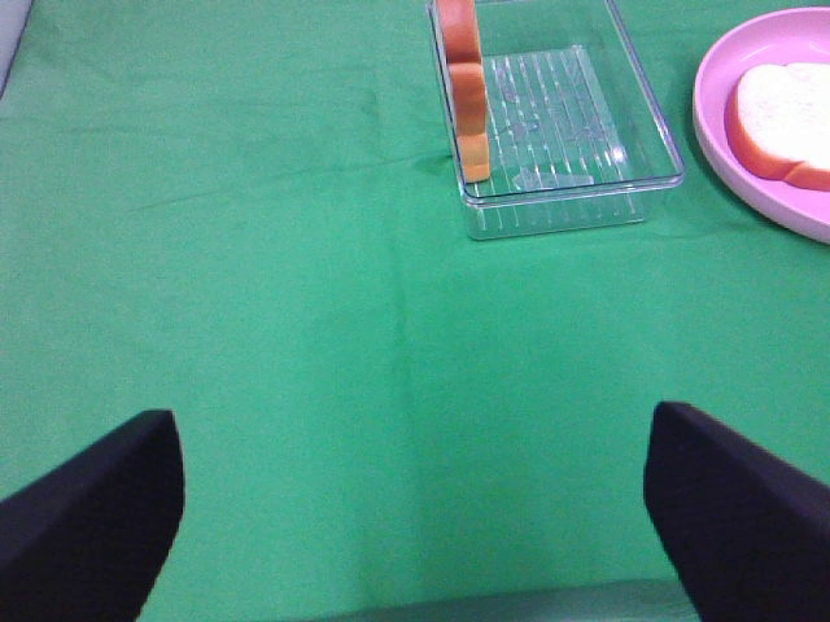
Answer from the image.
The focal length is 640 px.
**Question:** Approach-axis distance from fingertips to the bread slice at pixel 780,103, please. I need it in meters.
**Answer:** Estimated 0.351 m.

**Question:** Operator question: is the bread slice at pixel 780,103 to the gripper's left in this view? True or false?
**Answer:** False

